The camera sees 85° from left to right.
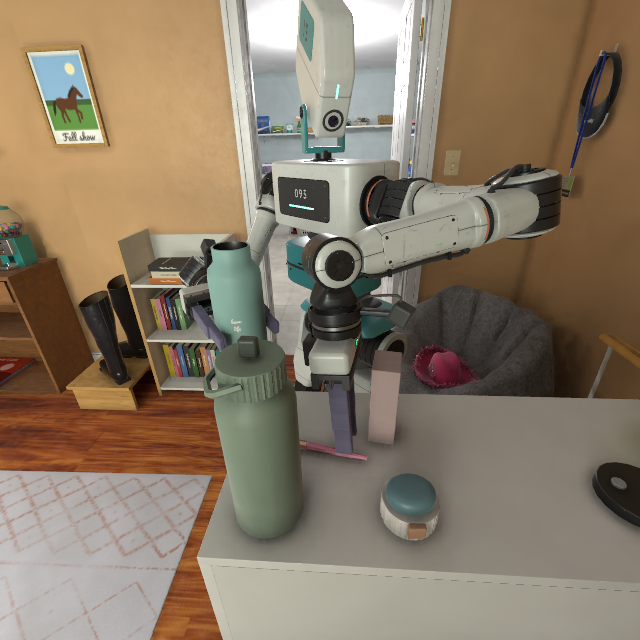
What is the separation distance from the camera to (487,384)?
1.361m

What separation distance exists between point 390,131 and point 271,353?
592.6 centimetres

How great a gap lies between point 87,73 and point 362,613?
2.248m

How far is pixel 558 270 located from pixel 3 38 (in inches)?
109.85

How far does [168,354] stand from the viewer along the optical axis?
2.086 m

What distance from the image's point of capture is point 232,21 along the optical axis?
1.510m

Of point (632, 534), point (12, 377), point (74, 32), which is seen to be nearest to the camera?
point (632, 534)

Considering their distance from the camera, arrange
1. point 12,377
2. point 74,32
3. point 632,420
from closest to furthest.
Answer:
point 632,420, point 74,32, point 12,377

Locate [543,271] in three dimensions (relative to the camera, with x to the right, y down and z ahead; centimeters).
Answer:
(112.0, -24.3, 173.7)

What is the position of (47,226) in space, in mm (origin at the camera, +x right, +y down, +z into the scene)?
(-1574, -540, 2002)

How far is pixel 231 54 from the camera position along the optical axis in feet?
5.117

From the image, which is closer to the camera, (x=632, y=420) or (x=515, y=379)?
(x=632, y=420)

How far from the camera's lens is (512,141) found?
1653mm

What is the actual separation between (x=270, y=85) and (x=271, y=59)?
0.906 meters

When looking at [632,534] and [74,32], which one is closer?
[632,534]

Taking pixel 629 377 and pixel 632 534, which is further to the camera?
pixel 629 377

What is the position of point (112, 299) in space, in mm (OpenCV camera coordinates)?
(-1156, -114, 1930)

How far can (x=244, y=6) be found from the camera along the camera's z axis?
60.50 inches

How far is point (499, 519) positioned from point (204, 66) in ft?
6.523

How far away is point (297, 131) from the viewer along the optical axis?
209.40 inches

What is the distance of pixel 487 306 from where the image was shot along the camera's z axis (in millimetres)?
1747

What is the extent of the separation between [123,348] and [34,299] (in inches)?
20.53

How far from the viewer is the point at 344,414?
18.04 inches
